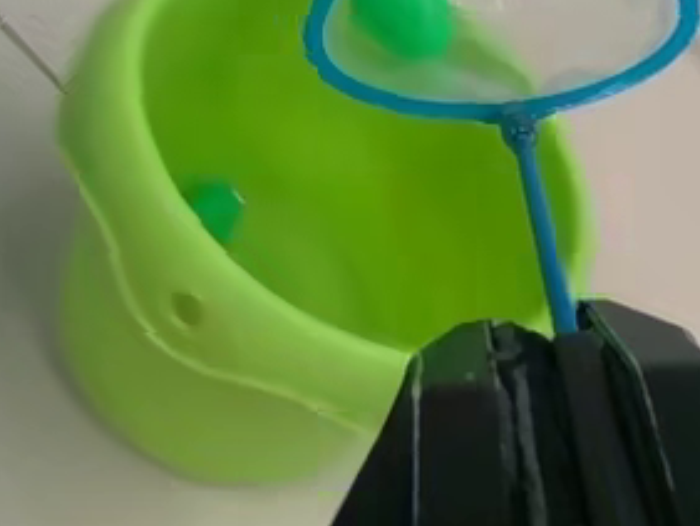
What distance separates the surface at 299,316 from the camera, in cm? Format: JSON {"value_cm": 18}
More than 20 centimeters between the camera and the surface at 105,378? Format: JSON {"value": true}
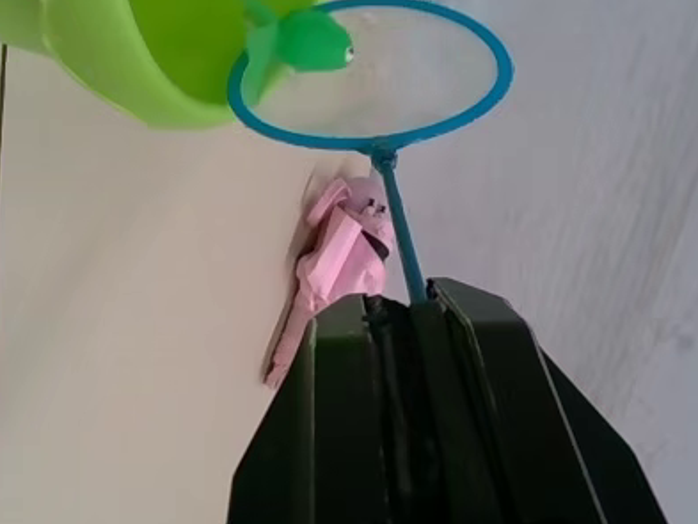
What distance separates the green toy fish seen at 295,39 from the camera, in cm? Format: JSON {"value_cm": 20}
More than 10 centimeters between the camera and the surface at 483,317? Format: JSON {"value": false}
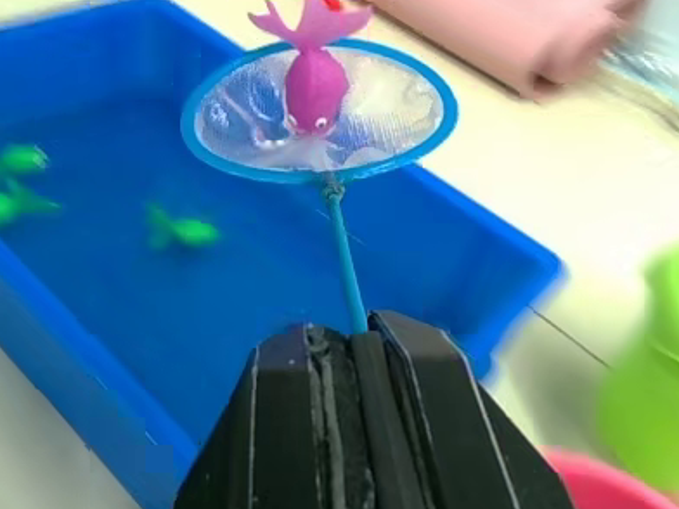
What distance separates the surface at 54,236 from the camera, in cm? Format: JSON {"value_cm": 32}
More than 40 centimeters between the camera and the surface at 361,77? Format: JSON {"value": false}
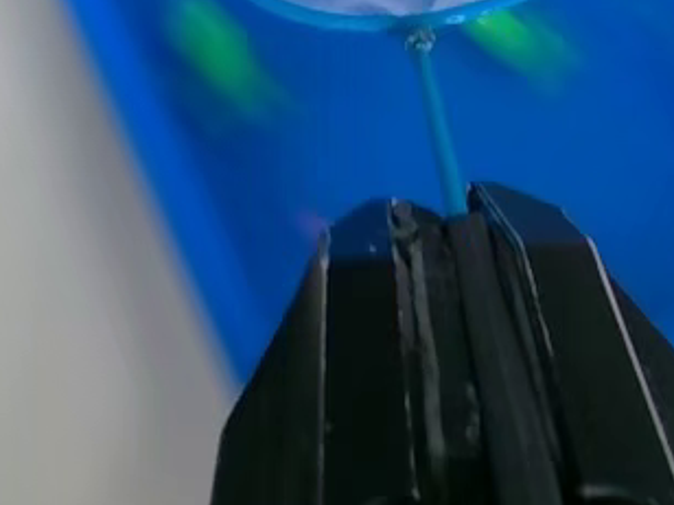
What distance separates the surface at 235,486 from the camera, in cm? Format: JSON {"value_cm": 6}
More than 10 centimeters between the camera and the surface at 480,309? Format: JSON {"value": false}
